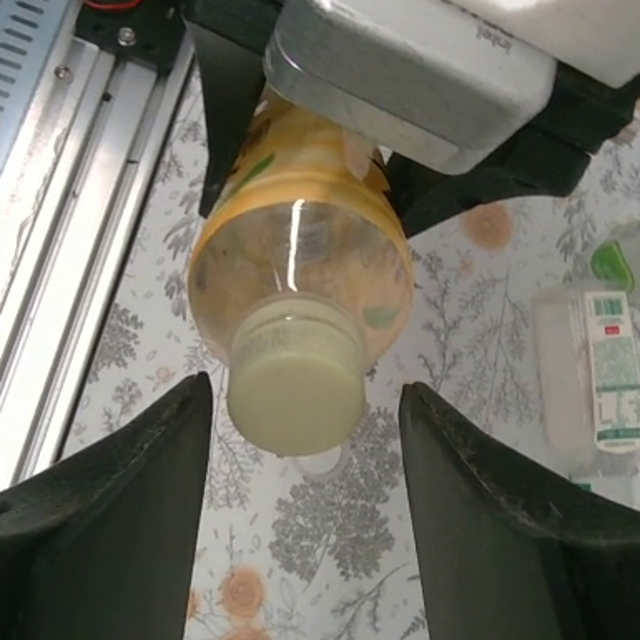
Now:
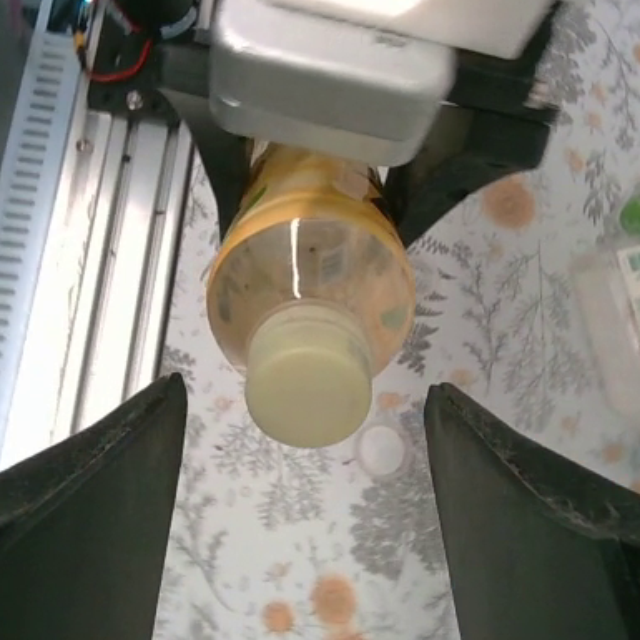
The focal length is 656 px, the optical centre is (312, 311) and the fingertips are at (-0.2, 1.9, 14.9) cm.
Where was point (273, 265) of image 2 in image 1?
[274, 246]
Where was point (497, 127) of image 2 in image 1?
[539, 146]
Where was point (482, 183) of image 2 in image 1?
[497, 198]
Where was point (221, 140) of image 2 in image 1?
[235, 95]
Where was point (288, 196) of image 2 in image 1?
[303, 173]
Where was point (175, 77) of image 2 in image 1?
[209, 12]
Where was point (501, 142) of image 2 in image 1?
[539, 162]
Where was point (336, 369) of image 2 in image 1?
[338, 382]
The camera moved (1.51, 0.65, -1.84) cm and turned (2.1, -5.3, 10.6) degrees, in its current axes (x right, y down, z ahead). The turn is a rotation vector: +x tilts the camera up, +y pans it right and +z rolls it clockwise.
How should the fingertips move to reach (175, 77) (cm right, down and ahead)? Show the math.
Match in image 1: (209, 12)
Lens distortion: small
Corrected for the turn = (209, 12) rotated by (-2.1, 5.3, -10.6) degrees = (222, 62)
Shift in x = 222 − 175 = 47 px
Pixels from centre = 222 − 312 = -90 px
Depth = (focal length × move right − pixels from centre × move ahead) ÷ shift = (656 × 1.51 − (-90) × (-1.84)) ÷ 47 = (990.56 − 165.6) ÷ 47 = 824.96 ÷ 47 = 17.6 cm
Right of the camera = (x − centre x) × depth ÷ focal length = (175 − 312) × 17.6 ÷ 656 = -3.7 cm
Down from the camera = (y − centre y) × depth ÷ focal length = (77 − 311) × 17.6 ÷ 656 = -6.3 cm
From the fingertips = (right, down, depth) − fingertips = (-3.7, -6.3, 17.6) − (-0.2, 1.9, 14.9) = (-3.5, -8.2, 2.7) cm
Would closing now pinch that exact spot? no
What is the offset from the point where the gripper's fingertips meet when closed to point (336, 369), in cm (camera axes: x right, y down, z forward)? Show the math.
Match in image 1: (338, 382)
Lens distortion: small
Corrected for the turn = (338, 382) rotated by (-2.1, 5.3, -10.6) degrees = (414, 395)
Shift in x = 414 − 336 = 78 px
Pixels from centre = 414 − 312 = 102 px
Depth = (focal length × move right − pixels from centre × move ahead) ÷ shift = (656 × 1.51 − 102 × (-1.84)) ÷ 78 = (990.56 − (-187.68)) ÷ 78 = 1178.24 ÷ 78 = 15.1 cm
Right of the camera = (x − centre x) × depth ÷ focal length = (336 − 312) × 15.1 ÷ 656 = 0.6 cm
Down from the camera = (y − centre y) × depth ÷ focal length = (369 − 311) × 15.1 ÷ 656 = 1.3 cm
From the fingertips = (right, down, depth) − fingertips = (0.6, 1.3, 15.1) − (-0.2, 1.9, 14.9) = (0.8, -0.6, 0.2) cm
Would closing now pinch that exact spot? maybe
